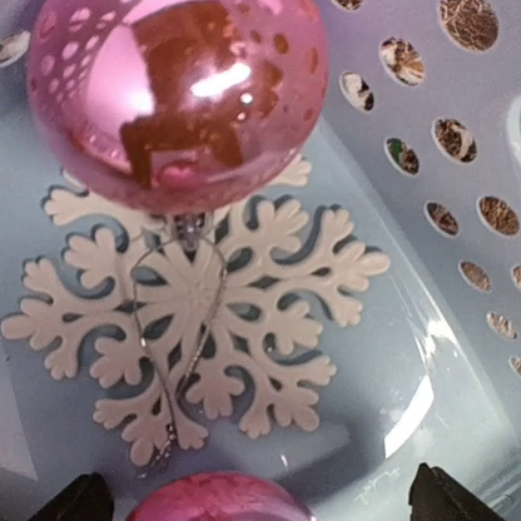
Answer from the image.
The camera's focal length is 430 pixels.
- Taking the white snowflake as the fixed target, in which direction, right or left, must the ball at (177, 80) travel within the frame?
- right
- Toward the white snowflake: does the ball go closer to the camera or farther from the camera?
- farther
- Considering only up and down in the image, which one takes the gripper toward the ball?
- up
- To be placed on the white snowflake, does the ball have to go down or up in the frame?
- down
